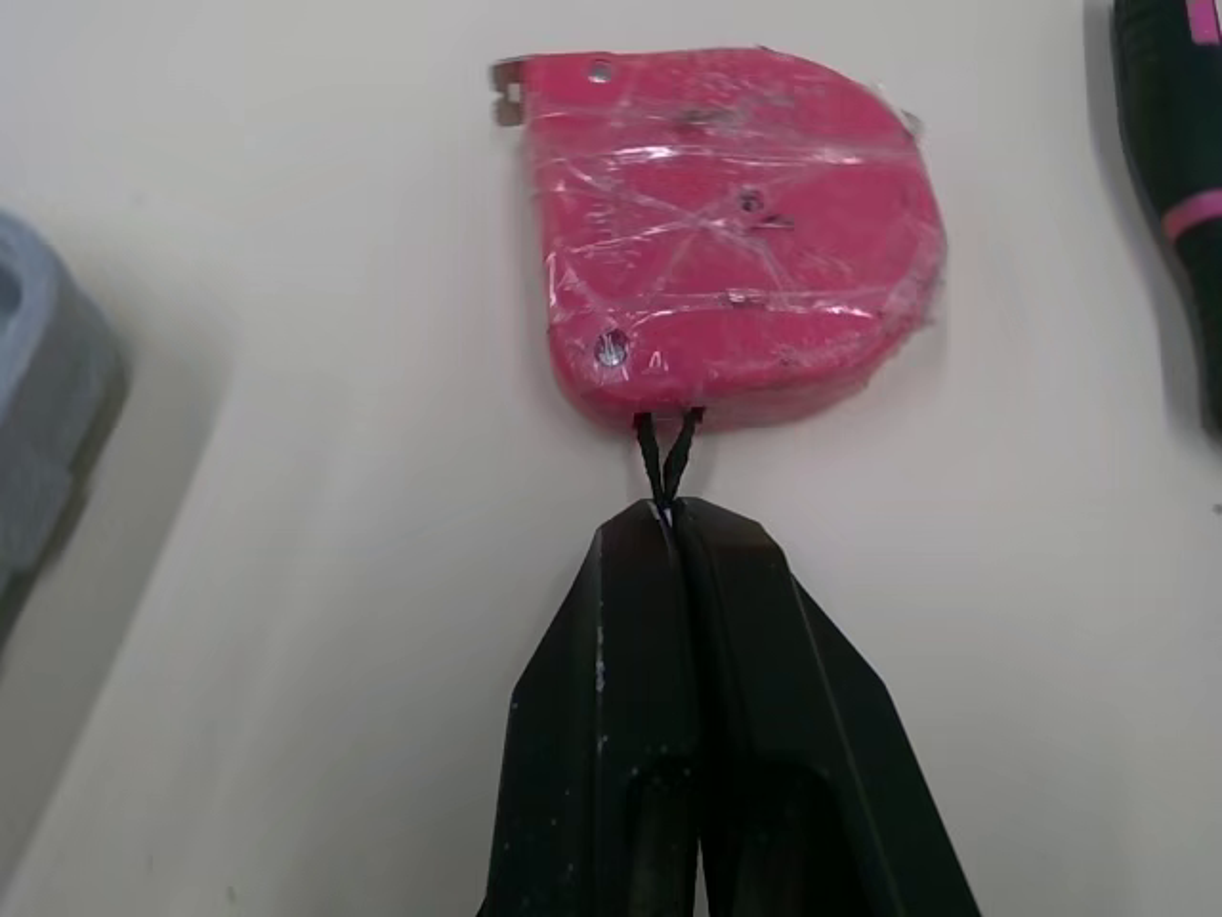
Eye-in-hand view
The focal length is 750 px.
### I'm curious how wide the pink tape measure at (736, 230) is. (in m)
0.06 meters

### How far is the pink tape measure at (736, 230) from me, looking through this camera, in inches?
4 inches

